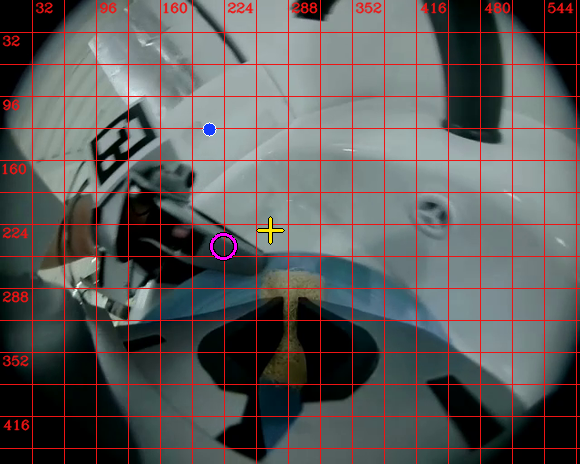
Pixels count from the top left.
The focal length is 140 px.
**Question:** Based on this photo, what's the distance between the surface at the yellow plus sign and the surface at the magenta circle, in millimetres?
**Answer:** 163 millimeters

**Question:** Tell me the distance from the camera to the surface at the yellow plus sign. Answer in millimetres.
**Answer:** 254 millimeters

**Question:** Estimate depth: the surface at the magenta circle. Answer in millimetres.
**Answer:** 92 millimeters

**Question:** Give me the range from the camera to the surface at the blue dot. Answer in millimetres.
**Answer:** 274 millimeters

